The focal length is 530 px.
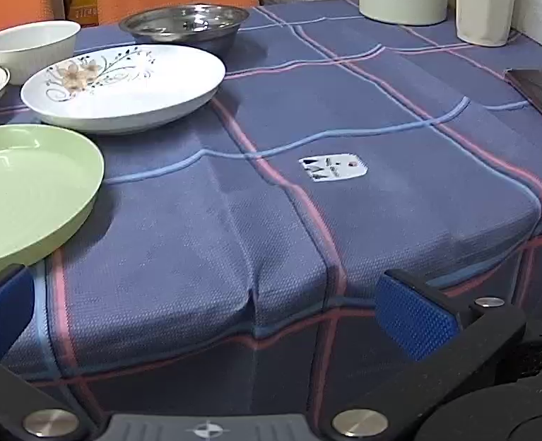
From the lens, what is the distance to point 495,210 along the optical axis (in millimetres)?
305

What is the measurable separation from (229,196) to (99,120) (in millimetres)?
116

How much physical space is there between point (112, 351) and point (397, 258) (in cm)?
15.1

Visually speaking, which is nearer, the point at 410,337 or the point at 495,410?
the point at 495,410

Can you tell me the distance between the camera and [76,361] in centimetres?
23.2

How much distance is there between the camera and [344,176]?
0.335 m

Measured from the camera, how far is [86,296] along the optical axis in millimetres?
243

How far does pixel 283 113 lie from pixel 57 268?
0.228 m

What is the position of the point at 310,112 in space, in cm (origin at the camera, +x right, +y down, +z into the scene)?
(3.2, -8.7, 41.8)

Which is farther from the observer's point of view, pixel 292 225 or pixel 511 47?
pixel 511 47

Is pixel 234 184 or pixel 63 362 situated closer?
pixel 63 362

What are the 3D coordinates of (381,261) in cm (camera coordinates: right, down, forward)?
(5.7, 2.2, 27.1)

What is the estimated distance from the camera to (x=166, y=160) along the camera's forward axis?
14.00 inches

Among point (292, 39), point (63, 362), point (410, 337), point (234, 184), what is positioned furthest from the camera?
point (292, 39)

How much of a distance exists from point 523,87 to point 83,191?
15.65 inches

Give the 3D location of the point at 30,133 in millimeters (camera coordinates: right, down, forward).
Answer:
(-177, -61, 356)

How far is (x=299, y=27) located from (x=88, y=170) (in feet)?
1.346

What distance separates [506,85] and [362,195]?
0.262 meters

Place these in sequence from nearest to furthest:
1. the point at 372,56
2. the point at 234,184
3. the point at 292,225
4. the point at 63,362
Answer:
the point at 63,362, the point at 292,225, the point at 234,184, the point at 372,56

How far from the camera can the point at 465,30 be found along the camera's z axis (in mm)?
585

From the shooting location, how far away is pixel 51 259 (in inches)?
10.46

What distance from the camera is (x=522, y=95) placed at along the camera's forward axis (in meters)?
0.451

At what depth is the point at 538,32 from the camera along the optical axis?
0.569 m
